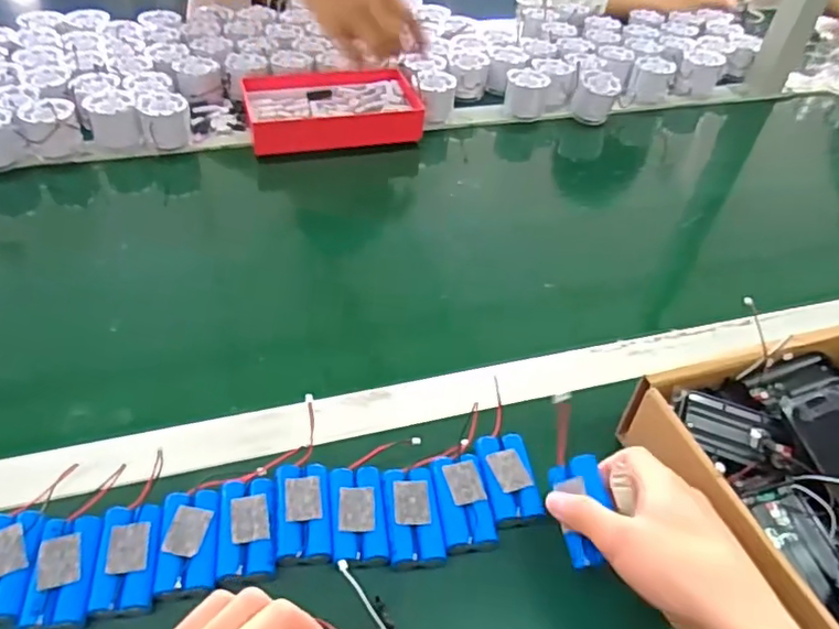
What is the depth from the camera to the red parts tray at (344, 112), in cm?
80.6
